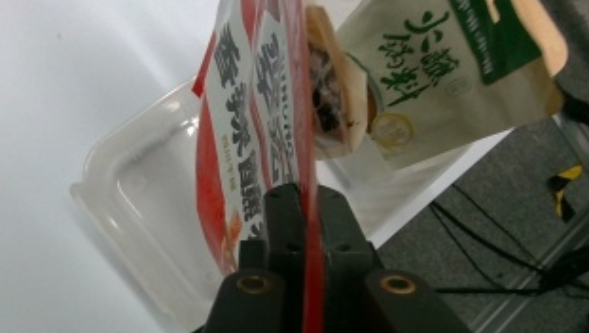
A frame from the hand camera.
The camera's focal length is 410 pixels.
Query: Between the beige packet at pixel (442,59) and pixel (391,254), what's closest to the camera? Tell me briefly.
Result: The nearer one is the beige packet at pixel (442,59).
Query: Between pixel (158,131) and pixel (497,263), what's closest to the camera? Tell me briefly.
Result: The nearer one is pixel (158,131).
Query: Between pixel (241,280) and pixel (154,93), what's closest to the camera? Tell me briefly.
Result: The nearer one is pixel (241,280).
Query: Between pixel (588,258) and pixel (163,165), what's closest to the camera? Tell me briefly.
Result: The nearer one is pixel (163,165).
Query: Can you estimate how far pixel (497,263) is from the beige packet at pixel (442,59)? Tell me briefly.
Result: Straight line: 1.045 meters.
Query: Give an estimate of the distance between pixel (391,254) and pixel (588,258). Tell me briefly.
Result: Just about 0.520 meters.
